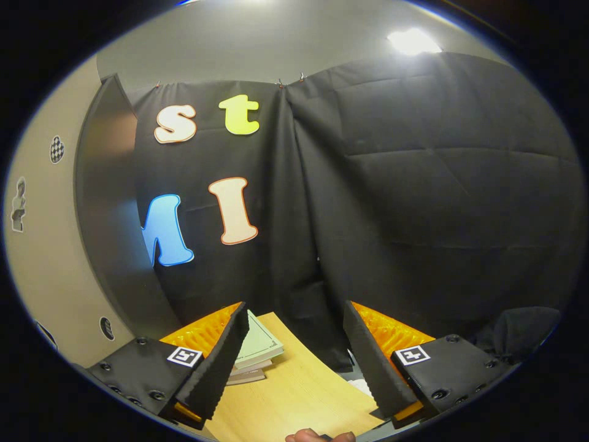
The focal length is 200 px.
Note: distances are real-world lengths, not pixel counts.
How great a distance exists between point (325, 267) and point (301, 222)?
24.9 centimetres

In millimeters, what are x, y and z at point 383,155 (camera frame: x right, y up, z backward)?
(315, 264, -611)

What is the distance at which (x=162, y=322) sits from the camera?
37.5 centimetres

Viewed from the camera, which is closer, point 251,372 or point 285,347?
point 251,372

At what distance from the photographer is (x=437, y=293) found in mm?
535

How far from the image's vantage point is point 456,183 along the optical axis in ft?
1.509

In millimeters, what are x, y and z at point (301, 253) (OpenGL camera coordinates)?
(32, -166, -881)

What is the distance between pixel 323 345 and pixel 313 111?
1422mm

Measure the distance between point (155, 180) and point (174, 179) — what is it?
0.268 feet

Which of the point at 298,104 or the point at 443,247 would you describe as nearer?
the point at 443,247

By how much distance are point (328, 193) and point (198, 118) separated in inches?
27.50

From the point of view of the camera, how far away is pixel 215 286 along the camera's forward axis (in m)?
0.769

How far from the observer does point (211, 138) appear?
74.0 centimetres

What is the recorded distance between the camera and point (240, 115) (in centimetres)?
79.9

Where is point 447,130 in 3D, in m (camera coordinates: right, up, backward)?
(0.509, 0.348, -0.438)

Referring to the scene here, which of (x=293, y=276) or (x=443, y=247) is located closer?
(x=443, y=247)

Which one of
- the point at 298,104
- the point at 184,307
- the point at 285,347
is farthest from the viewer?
the point at 298,104

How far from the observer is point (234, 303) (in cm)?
81.7

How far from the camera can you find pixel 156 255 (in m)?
0.599

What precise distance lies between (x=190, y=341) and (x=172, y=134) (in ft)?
2.839

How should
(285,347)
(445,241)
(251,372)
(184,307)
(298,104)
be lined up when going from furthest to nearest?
(298,104) > (184,307) > (285,347) > (445,241) > (251,372)

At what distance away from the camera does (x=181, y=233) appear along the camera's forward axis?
2.247 ft

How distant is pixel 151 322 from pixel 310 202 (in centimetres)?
74.7
